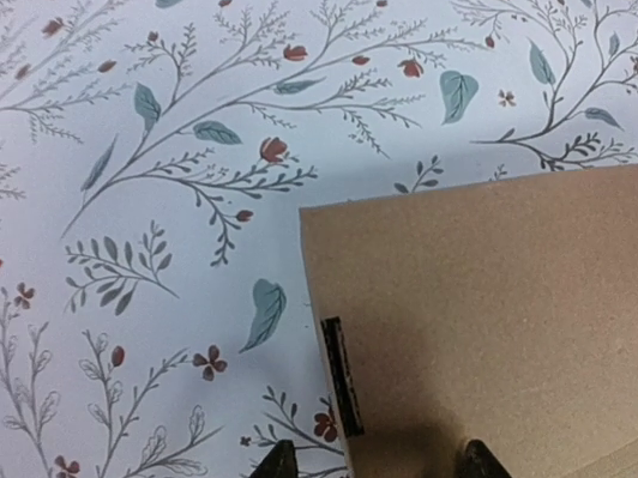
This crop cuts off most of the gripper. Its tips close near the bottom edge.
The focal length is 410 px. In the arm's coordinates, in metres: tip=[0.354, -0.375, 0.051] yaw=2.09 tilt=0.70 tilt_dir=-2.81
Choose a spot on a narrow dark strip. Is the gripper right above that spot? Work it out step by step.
Narrow dark strip: pixel (344, 377)
Where the gripper would land: (380, 462)
Offset right in the image ≈ -0.009 m
Offset up in the image ≈ 0.022 m
Image right, in the arm's axes = (cos(yaw), sin(yaw)) = (cos(2.09), sin(2.09)) = (-0.496, 0.868)
Image up, in the arm's axes = (-sin(yaw), cos(yaw)) = (-0.868, -0.496)
Move = offset right * image right + offset up * image up = -0.009 * (-0.496, 0.868) + 0.022 * (-0.868, -0.496) = (-0.015, -0.019) m
New position = tip + move = (0.354, -0.375) + (-0.015, -0.019) = (0.339, -0.394) m
Distance to move = sqrt((-0.015)^2 + (-0.019)^2) = 0.024 m
Lined up (within 0.02 m)? 0.024 >= 0.02, so no
